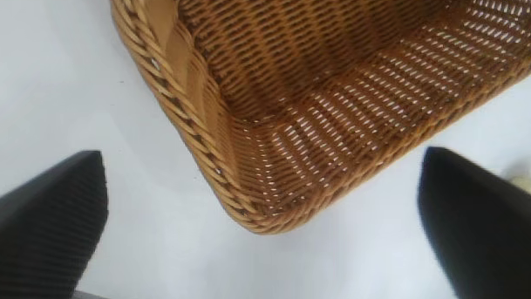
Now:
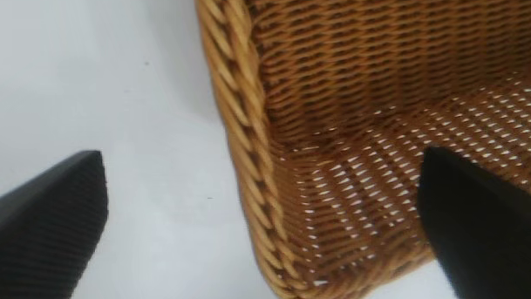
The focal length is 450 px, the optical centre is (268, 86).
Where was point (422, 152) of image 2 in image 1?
[354, 103]
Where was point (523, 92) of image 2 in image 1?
[436, 36]
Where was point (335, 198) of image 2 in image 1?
[288, 151]
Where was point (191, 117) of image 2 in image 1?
hidden
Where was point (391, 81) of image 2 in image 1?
[320, 52]
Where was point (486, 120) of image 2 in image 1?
[404, 67]
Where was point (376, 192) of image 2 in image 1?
[318, 141]
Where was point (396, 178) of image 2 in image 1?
[333, 127]
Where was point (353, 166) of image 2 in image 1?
[301, 125]
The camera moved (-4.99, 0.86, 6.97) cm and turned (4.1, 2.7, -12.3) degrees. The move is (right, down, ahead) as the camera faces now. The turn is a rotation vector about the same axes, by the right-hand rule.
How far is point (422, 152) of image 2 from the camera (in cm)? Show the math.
In image 1: (354, 103)
Lens distortion: small
Corrected for the turn = (354, 103) rotated by (-4.1, -2.7, 12.3) degrees = (324, 151)
Parallax in x = 324 - 422 = -98 px
Pixels from centre = 324 - 268 = 56 px
Depth = (focal length · move right - pixels from centre · move ahead) / parallax = (450 · (-4.99) - 56 · 6.97) / (-98) = (-2245.5 - 390.32) / (-98) = -2635.82 / (-98) = 26.9 cm
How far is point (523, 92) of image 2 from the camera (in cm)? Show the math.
In image 1: (436, 36)
Lens distortion: small
Corrected for the turn = (436, 36) rotated by (-4.1, -2.7, 12.3) degrees = (415, 103)
Parallax in x = 415 - 523 = -108 px
Pixels from centre = 415 - 268 = 147 px
Depth = (focal length · move right - pixels from centre · move ahead) / parallax = (450 · (-4.99) - 147 · 6.97) / (-108) = (-2245.5 - 1024.59) / (-108) = -3270.09 / (-108) = 30.3 cm
